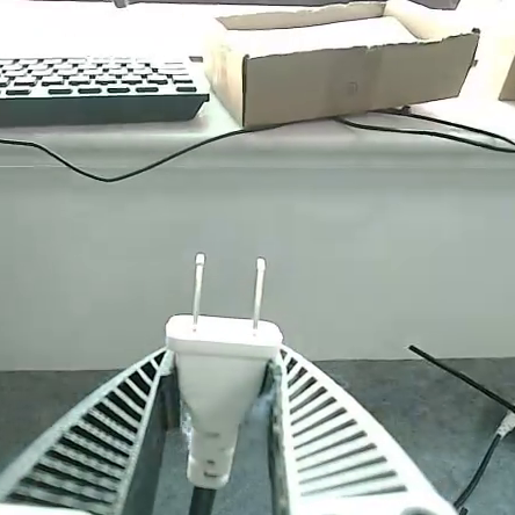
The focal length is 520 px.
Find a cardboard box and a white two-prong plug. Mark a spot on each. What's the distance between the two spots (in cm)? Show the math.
Cardboard box: pixel (274, 74), depth ≈ 36.2 cm
White two-prong plug: pixel (223, 353), depth ≈ 12.5 cm
Offset in the image plane ≈ 16.4 cm
Depth offset = 36.2 − 12.5 = 23.7 cm
Distance = √(offset in the image plane² + depth offset²) = √(16.4² + 23.7²) = 28.8 cm
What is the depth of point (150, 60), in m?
0.428
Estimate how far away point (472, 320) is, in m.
0.550
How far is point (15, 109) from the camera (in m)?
0.360
